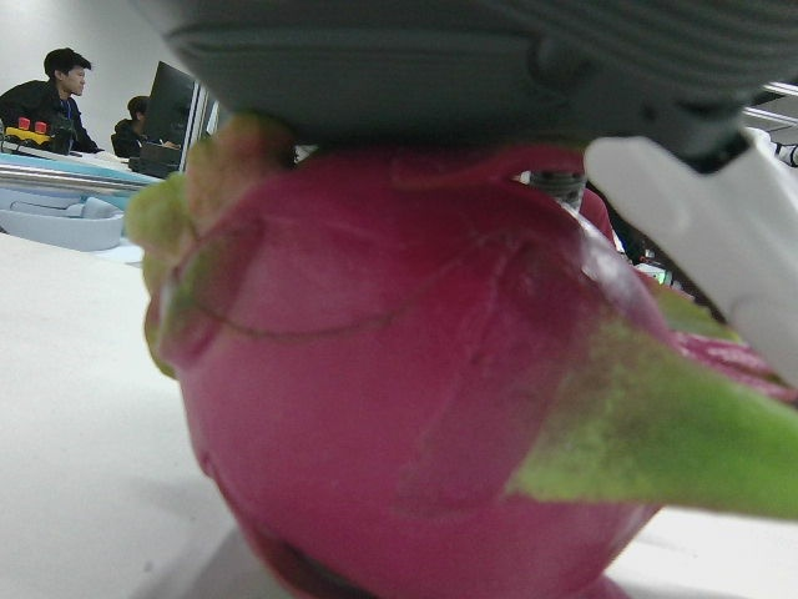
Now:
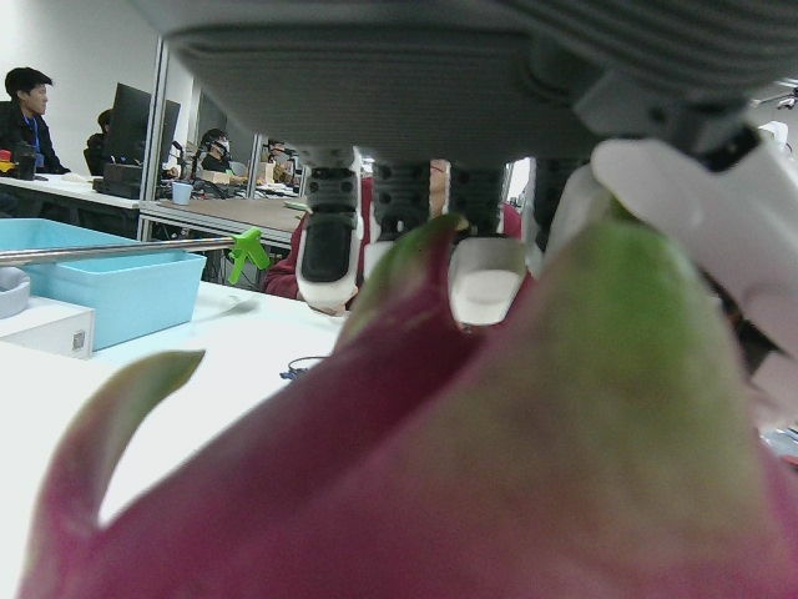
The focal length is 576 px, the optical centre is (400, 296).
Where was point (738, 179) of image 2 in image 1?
moved
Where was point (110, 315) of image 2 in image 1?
hidden
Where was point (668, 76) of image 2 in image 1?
on the gripper
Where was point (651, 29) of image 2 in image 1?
on the gripper
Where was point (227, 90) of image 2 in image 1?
on the gripper
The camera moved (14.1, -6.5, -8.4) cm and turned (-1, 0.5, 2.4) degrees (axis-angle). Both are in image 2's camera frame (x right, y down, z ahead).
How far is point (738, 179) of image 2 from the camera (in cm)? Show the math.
Match in image 1: it moved, so can't triangulate
Depth by eye ≈ 7.7 cm
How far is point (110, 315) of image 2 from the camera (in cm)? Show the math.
Match in image 1: hidden, so can't triangulate
Depth by eye ≈ 76.7 cm
